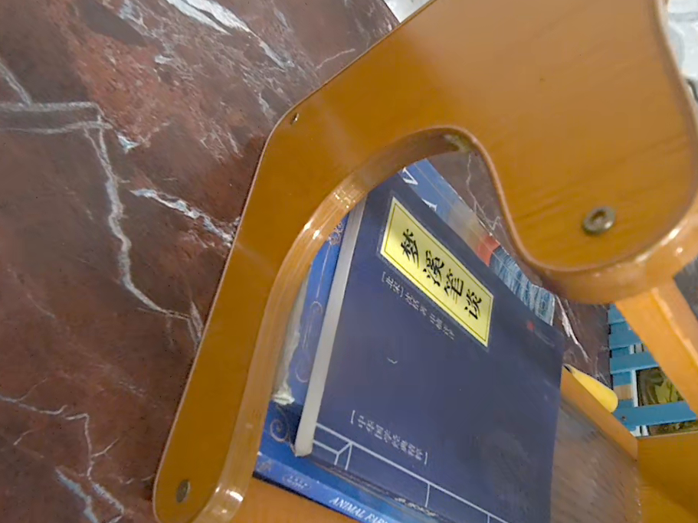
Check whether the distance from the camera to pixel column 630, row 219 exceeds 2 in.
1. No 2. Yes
2
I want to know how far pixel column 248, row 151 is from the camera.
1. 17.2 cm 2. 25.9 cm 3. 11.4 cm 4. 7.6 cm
2
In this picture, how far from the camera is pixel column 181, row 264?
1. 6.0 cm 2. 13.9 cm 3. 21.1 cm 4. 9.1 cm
3
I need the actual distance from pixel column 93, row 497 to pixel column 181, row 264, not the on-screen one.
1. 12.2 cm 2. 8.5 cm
2
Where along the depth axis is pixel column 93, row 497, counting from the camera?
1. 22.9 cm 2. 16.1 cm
2
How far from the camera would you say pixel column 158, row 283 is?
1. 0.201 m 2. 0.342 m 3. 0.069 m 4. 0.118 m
1
